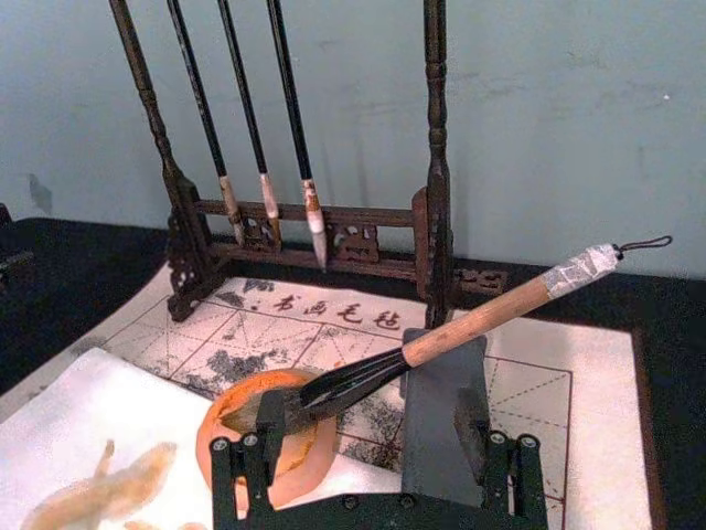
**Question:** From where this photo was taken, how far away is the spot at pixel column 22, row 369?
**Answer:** 40.7 cm

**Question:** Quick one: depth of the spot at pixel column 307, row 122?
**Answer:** 46.2 cm

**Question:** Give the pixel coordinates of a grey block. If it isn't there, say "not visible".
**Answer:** column 444, row 414

